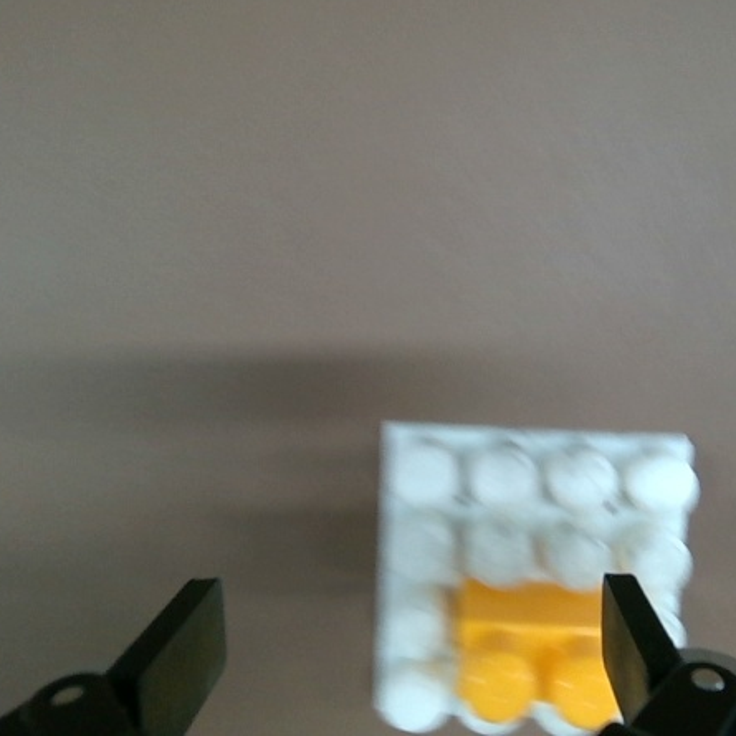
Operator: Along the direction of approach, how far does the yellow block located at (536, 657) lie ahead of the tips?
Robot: 64 mm
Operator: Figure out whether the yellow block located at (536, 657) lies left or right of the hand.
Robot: right
